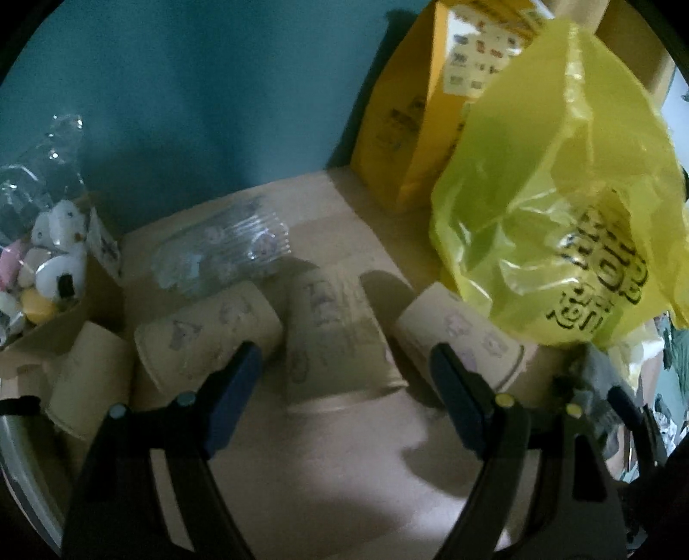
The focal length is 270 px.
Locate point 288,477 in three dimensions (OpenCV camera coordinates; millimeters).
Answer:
(-36, 133, 140)

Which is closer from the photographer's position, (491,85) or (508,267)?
(491,85)

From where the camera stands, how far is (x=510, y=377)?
0.414 ft

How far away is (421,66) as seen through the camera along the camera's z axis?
13.9 centimetres

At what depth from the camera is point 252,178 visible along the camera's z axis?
24.9 cm

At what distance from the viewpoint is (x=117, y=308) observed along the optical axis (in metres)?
0.162

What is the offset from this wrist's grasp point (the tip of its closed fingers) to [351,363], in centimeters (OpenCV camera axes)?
(0.5, 0.6, -0.5)

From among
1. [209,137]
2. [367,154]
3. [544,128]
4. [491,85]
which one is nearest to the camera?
[544,128]

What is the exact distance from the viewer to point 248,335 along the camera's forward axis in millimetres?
138

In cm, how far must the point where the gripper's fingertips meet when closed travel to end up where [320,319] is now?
2.2

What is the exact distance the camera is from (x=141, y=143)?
6.23 inches

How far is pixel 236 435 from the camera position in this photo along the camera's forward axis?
0.149 meters

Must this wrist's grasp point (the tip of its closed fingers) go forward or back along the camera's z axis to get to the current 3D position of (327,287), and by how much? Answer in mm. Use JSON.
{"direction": "forward", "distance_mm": 25}

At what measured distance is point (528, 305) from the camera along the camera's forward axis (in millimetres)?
188

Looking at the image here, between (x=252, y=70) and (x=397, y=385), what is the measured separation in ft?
0.769

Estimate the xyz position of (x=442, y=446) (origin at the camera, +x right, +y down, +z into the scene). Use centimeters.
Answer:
(7.6, 12.6, 16.1)

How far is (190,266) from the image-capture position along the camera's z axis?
0.144 m

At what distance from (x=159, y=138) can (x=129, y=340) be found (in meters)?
0.173

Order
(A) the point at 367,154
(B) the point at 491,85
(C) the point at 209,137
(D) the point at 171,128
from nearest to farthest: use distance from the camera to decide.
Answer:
1. (B) the point at 491,85
2. (D) the point at 171,128
3. (C) the point at 209,137
4. (A) the point at 367,154

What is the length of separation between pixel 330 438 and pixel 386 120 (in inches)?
10.13

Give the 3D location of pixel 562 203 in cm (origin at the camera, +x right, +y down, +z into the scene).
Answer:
(15.3, -5.3, 13.1)

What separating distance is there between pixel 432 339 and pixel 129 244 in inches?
11.19

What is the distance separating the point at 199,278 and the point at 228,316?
0.034m

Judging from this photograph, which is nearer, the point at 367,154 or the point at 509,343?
the point at 509,343

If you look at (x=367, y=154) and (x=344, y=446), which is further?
(x=367, y=154)

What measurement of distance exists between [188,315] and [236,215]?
0.075 meters

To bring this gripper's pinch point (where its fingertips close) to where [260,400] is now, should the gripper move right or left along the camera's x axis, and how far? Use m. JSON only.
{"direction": "left", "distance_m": 0.056}
